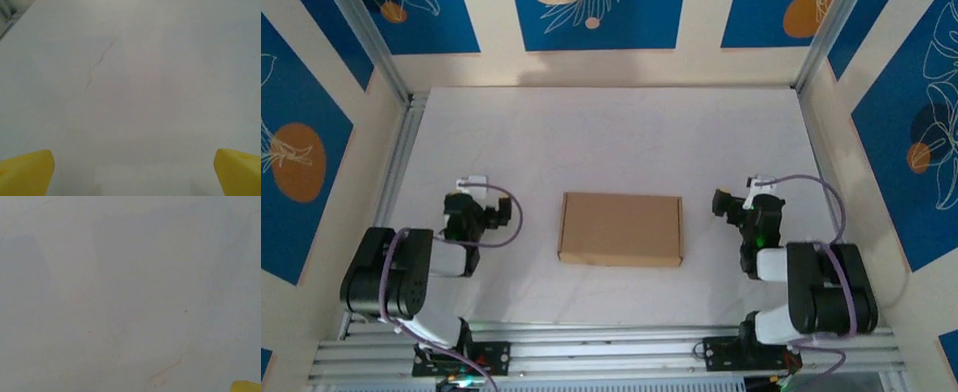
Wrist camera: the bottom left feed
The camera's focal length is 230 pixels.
| distance camera to the point at 226,275 (cm) | 20.8 |
| Distance (the point at 145,372, the point at 226,275) (cm) | 11.4 |
| camera-to-point at 84,281 distance (cm) | 21.0 |
| the point at 227,210 distance from lens (cm) | 27.3 |
| farther from viewpoint the point at 173,244 vs the point at 145,372 | point at 173,244 |
| the point at 228,381 range from camera (cm) | 14.8 |
| the point at 206,390 depth value (cm) | 14.4 |
